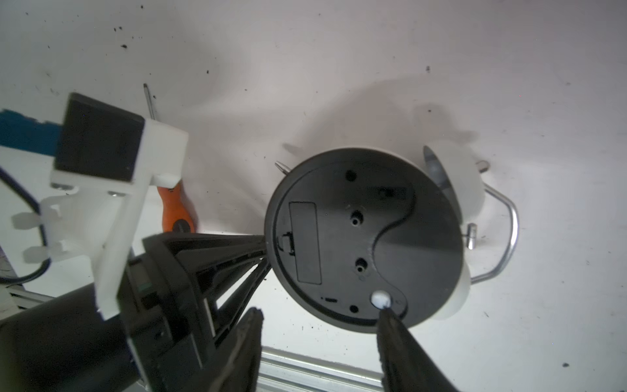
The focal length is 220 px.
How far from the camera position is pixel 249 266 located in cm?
16.8

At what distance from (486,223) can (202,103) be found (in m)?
0.238

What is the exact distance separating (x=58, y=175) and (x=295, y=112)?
0.129m

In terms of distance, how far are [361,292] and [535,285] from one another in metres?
0.136

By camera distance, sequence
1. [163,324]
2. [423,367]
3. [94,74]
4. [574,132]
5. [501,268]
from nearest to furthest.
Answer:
[423,367], [163,324], [574,132], [501,268], [94,74]

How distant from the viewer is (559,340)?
17.1 cm

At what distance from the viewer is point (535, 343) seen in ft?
0.582

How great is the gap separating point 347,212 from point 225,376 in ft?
0.286

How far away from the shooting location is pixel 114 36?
18.9 cm

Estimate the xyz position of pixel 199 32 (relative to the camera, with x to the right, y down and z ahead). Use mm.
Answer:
(-88, -116, 168)

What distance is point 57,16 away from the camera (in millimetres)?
198

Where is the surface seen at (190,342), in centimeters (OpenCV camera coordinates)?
(-6.2, 6.9, 11.1)

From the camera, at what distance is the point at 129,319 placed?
0.093 metres

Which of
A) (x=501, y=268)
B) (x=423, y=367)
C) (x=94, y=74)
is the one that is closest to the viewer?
(x=423, y=367)

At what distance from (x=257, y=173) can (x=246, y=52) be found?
0.087 meters

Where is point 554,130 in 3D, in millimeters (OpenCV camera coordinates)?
(144, -36, 131)

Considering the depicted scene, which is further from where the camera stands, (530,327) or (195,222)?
(195,222)

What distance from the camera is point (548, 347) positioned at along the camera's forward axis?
0.576 ft

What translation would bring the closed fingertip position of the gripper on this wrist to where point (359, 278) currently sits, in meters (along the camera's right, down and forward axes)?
(0.028, -0.002, 0.042)

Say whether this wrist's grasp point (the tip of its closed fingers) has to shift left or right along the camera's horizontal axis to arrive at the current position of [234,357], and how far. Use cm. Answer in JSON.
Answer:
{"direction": "left", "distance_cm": 2.6}

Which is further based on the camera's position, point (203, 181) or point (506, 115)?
point (203, 181)

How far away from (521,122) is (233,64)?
0.652 feet

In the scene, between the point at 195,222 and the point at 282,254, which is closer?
the point at 282,254

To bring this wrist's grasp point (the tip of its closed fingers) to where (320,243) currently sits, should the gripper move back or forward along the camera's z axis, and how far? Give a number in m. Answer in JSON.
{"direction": "forward", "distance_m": 0.043}

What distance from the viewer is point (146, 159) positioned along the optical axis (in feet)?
0.344

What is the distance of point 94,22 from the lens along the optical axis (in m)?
0.190

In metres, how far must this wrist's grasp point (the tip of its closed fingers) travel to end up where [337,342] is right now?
0.172
